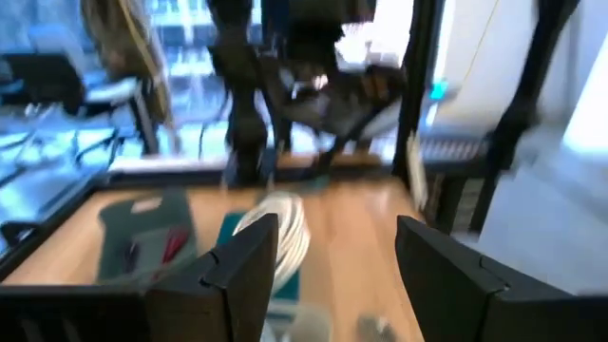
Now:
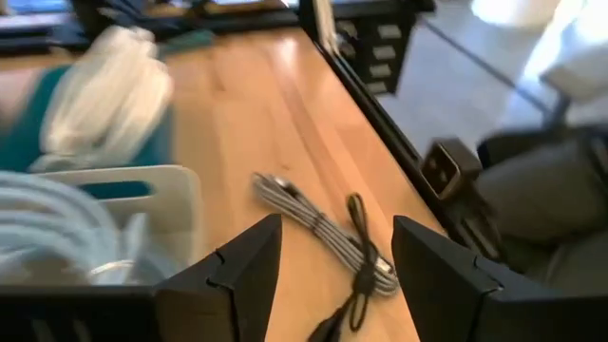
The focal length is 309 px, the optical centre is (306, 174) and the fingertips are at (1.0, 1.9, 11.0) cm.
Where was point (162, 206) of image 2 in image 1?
[300, 336]
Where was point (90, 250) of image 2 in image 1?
out of view
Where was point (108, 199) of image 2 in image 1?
[271, 323]
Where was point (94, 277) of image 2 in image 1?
out of view
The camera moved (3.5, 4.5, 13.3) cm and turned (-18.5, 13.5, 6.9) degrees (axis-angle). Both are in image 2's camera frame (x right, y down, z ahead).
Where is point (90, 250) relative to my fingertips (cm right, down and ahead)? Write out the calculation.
Same point in image 1: out of view, so can't triangulate
Depth by eye ≈ 19.3 cm
Right of the camera ≈ -13.7 cm
Down from the camera ≈ 4.8 cm
Offset = (right, down, depth) - fingertips = (-13.7, 4.8, 19.3) - (1.0, 1.9, 11.0) = (-14.7, 2.9, 8.3) cm
Would closing now pinch that exact spot? no
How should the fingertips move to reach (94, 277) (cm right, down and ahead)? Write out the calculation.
Same point in image 1: out of view, so can't triangulate
Depth by eye ≈ 18.2 cm
Right of the camera ≈ -12.7 cm
Down from the camera ≈ 6.2 cm
Offset = (right, down, depth) - fingertips = (-12.7, 6.2, 18.2) - (1.0, 1.9, 11.0) = (-13.7, 4.3, 7.2) cm
Would closing now pinch that exact spot? no
